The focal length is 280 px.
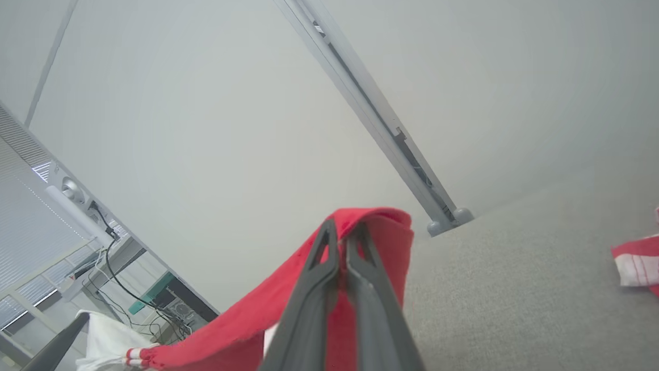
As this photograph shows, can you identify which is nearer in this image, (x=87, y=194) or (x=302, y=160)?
(x=302, y=160)

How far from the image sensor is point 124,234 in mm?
1108

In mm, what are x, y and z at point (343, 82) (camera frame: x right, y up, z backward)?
(30, 234, -653)

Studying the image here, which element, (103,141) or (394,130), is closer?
(394,130)

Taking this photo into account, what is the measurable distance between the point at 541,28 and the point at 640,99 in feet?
0.770

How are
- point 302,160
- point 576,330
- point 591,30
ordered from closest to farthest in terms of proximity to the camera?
point 576,330 < point 591,30 < point 302,160

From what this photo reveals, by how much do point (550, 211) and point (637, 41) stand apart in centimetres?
42.4

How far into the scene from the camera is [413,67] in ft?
1.955

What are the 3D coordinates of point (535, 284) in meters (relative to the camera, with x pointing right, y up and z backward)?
(0.195, -0.094, -0.251)

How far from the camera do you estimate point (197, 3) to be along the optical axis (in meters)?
0.667

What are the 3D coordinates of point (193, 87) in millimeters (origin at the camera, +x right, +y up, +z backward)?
(-359, 257, -762)

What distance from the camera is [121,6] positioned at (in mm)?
724

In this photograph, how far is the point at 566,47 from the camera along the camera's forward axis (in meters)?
0.499

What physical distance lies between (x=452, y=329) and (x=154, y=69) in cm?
89.9

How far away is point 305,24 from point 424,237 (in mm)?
586

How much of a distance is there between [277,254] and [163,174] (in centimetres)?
44.7

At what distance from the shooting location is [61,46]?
824 millimetres

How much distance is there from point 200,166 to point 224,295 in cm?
54.4

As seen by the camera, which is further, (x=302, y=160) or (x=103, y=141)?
(x=103, y=141)

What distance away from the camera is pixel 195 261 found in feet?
3.466

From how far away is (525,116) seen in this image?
1.855 ft

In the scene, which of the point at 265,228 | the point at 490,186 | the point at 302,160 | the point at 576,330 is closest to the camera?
the point at 576,330

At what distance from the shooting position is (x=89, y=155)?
3.209 ft
